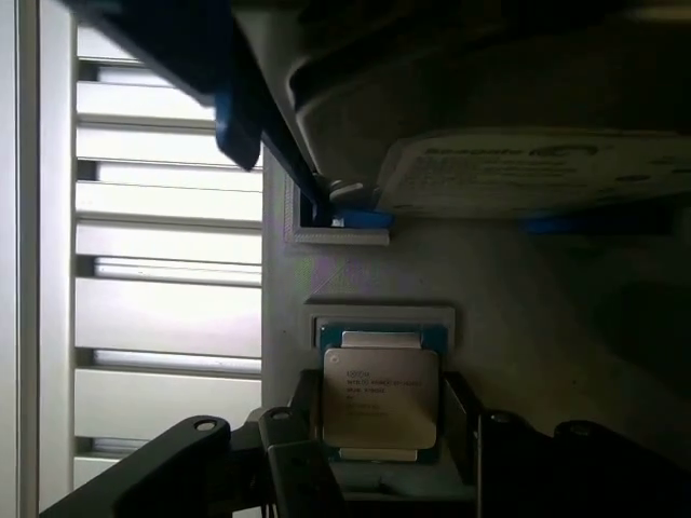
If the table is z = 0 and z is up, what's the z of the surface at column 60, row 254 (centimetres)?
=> 0.0
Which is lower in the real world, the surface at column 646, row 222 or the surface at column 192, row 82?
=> surface at column 646, row 222
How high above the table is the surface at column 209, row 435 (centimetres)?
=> 7.9
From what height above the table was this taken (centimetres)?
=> 17.0
